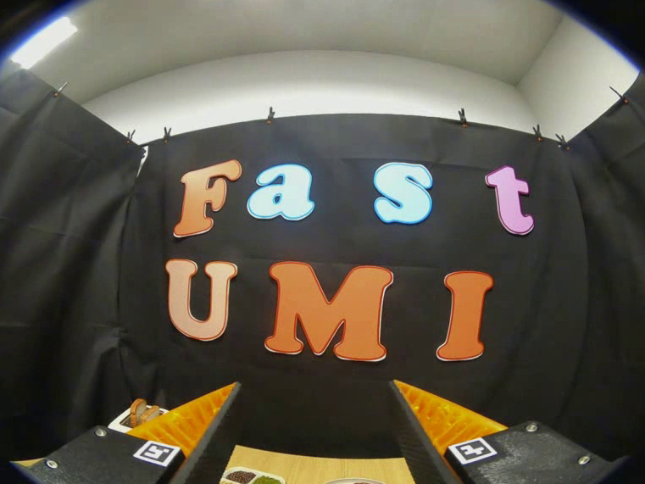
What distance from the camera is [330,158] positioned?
2.738ft

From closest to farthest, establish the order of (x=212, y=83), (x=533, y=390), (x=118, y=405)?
(x=533, y=390) → (x=118, y=405) → (x=212, y=83)

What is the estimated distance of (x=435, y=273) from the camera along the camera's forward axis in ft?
2.296

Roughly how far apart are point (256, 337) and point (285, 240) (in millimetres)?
332

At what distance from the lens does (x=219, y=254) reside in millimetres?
809

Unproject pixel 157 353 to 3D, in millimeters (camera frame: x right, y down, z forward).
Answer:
(-593, 436, 787)

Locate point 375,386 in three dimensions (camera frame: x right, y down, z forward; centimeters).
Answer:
(14.9, 44.5, 65.0)

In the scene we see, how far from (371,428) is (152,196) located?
118.5 centimetres

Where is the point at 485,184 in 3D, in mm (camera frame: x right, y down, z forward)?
(500, -218, 741)

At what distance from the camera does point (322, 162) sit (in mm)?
834

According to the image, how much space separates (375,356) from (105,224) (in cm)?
106.8

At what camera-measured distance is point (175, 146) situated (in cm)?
97.0

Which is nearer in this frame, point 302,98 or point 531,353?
point 531,353

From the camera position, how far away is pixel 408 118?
0.851m

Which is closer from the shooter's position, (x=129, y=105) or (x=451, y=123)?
(x=451, y=123)

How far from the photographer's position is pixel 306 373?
0.686 metres

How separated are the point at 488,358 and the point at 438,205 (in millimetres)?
525

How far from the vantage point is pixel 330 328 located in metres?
0.702

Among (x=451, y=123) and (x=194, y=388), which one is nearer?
(x=194, y=388)

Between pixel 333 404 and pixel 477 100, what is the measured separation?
1403mm

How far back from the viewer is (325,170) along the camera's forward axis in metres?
0.824

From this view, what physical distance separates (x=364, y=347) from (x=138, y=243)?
87.4 cm

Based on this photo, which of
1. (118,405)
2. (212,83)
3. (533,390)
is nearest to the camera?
(533,390)
